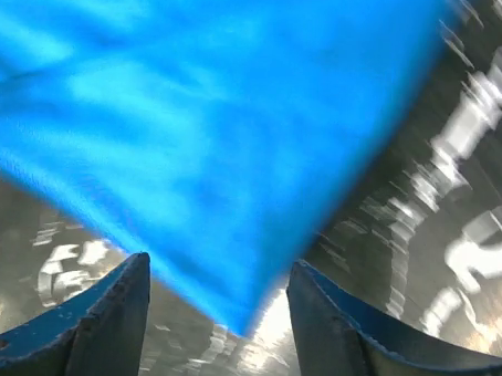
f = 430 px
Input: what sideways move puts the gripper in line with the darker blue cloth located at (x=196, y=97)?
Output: 0.9 cm to the left
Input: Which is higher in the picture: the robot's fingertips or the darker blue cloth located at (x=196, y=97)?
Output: the darker blue cloth located at (x=196, y=97)
